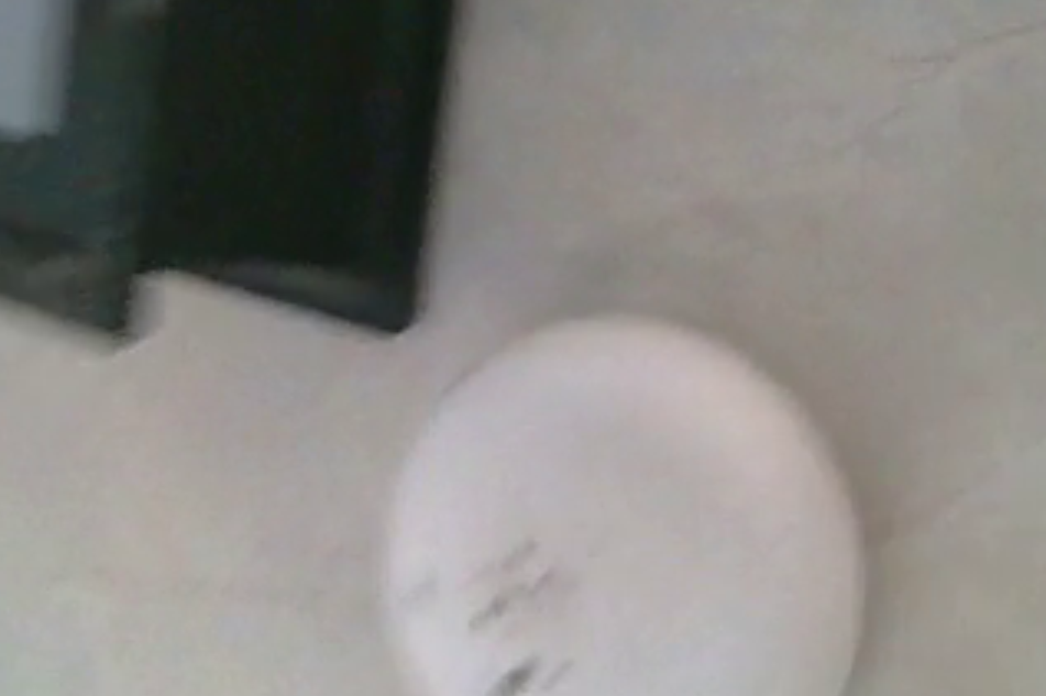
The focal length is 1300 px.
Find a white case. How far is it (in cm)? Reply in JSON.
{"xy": [625, 575], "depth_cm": 11.5}
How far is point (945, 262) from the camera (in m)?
0.118
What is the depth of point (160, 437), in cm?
18.8
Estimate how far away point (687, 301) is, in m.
0.134
